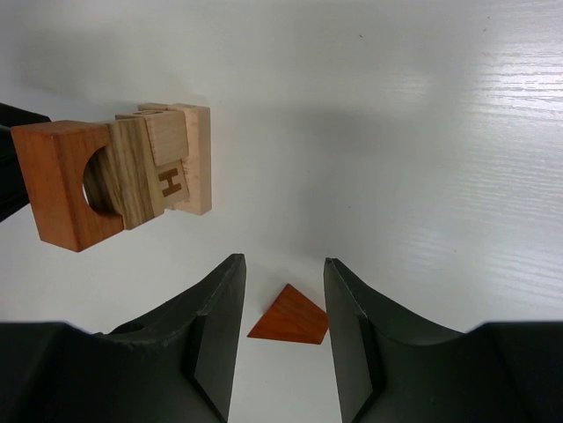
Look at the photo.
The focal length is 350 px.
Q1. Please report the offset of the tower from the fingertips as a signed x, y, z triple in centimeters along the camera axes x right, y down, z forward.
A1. (-8.4, -4.4, 4.6)

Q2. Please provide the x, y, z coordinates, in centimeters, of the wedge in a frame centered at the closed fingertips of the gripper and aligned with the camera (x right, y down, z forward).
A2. (0.5, 4.8, 8.4)

